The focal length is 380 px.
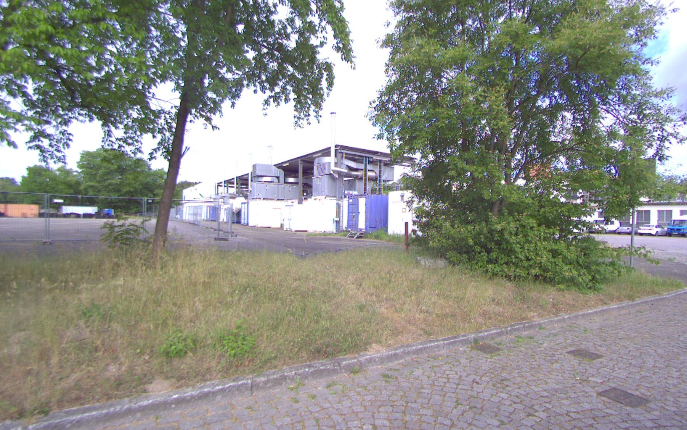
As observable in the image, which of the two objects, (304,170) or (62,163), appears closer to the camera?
(62,163)

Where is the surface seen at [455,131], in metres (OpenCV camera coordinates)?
(2.29, -1.64, 7.67)

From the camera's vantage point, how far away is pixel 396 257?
956 centimetres

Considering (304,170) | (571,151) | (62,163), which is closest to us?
(62,163)

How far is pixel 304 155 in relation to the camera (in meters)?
36.2

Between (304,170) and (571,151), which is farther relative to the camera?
(304,170)

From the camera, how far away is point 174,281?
5728 mm

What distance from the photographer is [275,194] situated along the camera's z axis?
41571 mm

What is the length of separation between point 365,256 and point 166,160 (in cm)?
514

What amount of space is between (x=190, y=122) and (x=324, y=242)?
43.0 feet

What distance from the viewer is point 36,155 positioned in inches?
290

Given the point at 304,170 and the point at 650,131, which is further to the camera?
the point at 304,170

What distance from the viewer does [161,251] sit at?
700 centimetres

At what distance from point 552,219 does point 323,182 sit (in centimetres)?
2455

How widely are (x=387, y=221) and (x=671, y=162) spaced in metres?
18.2

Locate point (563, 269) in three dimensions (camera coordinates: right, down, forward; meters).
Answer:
(4.10, 0.98, 6.99)

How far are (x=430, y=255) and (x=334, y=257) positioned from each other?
2392 mm

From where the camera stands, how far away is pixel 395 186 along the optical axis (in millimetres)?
29618

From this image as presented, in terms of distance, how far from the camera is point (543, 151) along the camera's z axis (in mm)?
9063

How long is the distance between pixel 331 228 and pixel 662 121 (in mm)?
25992

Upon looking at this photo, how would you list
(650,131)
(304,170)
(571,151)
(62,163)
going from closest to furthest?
(650,131)
(62,163)
(571,151)
(304,170)

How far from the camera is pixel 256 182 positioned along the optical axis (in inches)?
1594

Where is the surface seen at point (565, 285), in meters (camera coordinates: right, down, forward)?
(4.30, 1.32, 7.26)
